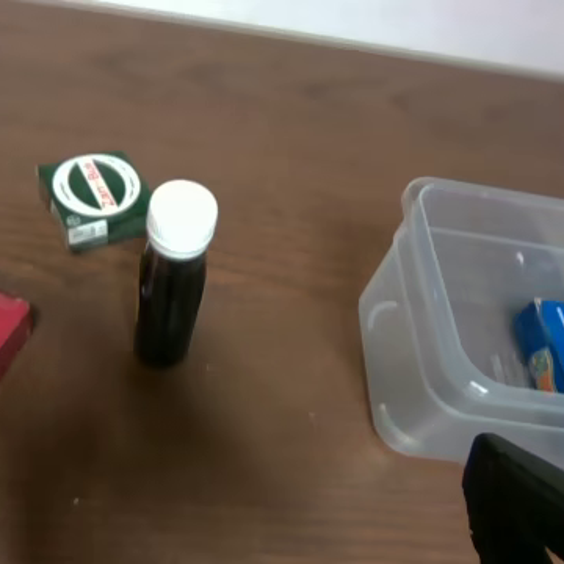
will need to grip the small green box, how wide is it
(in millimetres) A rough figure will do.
about 64 mm
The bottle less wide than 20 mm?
no
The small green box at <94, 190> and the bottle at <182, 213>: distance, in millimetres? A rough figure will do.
about 136 mm
